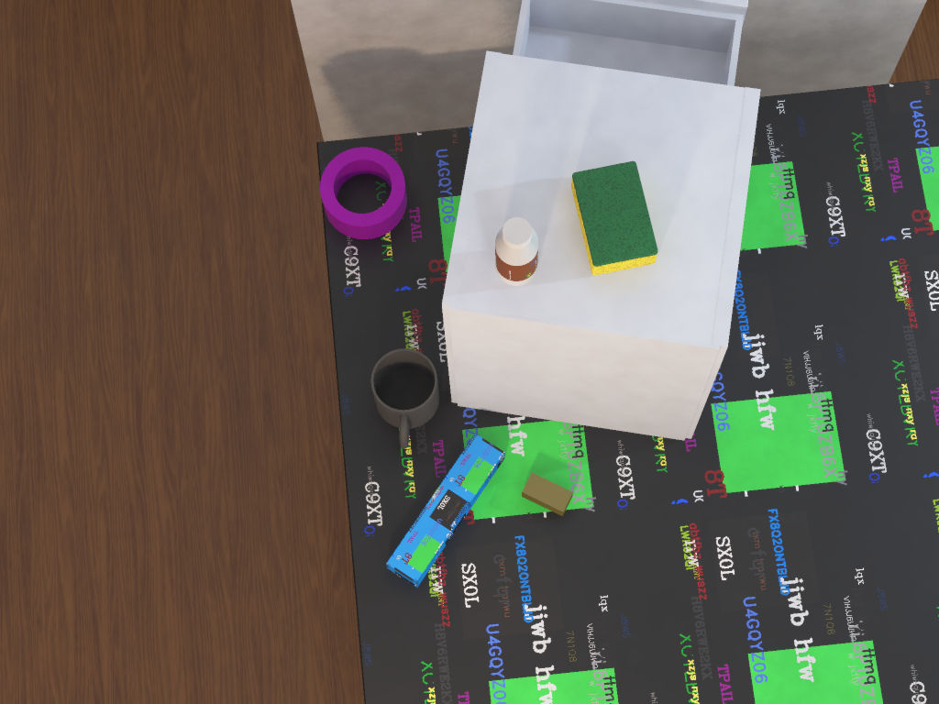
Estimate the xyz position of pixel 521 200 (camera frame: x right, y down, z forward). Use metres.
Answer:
(0.057, -0.166, 1.999)

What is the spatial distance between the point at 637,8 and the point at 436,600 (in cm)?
76.0

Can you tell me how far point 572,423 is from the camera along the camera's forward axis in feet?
7.646

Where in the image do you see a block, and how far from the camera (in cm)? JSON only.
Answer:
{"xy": [546, 494], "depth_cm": 228.0}

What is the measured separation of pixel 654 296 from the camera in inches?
77.32

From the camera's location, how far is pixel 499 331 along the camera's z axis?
2012 mm

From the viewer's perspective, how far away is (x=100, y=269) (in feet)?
10.771

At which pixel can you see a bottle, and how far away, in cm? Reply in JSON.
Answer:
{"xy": [516, 252], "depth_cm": 188.8}

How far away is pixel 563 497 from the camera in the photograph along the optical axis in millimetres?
2279

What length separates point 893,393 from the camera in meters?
2.337

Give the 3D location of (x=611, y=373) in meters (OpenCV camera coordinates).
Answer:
(0.162, 0.025, 2.095)

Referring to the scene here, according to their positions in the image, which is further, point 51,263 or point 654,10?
point 51,263

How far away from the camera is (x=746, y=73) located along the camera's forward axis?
2.743m

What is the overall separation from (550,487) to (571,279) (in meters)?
0.398

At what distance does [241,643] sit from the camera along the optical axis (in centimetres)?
308.2

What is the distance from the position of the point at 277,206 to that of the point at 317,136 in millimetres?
155

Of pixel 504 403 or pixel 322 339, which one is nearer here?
pixel 504 403

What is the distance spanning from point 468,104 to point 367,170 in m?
0.368
